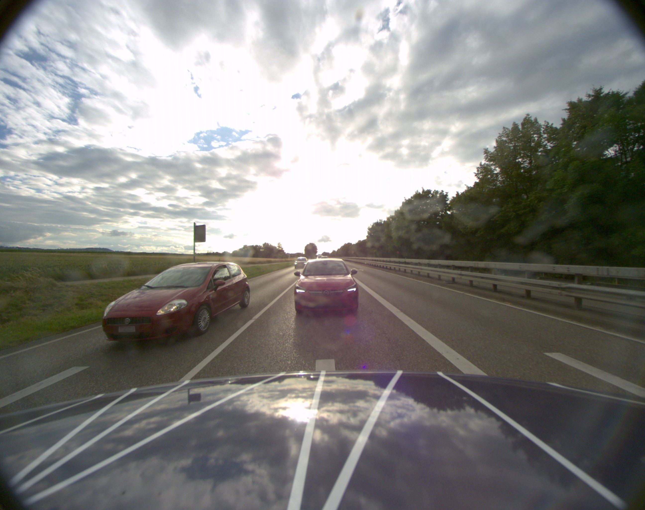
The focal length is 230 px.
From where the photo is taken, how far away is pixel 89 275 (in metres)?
13.8

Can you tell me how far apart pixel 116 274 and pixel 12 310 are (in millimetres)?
9459

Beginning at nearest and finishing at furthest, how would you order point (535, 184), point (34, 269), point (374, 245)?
point (34, 269) → point (535, 184) → point (374, 245)

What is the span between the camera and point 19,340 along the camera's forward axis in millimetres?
4986

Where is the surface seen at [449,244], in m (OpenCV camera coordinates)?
(20.44, -2.09, 36.78)

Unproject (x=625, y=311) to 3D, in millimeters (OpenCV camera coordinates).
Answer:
(5694, 1026, 4278)

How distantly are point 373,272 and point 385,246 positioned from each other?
163 feet

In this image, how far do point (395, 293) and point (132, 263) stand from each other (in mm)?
23237

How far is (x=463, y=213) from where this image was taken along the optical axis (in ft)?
74.3

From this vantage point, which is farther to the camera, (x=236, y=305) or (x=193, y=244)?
(x=193, y=244)

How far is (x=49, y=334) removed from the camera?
210 inches

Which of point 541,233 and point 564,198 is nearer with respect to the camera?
point 564,198

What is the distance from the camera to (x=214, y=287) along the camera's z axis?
5.43m

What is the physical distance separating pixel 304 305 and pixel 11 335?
725 cm

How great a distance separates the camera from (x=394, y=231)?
5512 centimetres

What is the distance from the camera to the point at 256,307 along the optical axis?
7.71 metres

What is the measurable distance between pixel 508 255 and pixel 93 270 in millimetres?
34620

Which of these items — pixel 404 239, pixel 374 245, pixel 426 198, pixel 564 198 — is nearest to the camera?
pixel 564 198

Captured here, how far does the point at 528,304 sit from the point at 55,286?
56.2ft

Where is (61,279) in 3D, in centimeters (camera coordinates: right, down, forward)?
(-1428, 116, 1231)

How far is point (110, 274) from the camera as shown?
50.0ft

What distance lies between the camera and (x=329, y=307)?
5.48 meters

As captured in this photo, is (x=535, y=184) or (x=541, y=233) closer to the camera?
(x=541, y=233)
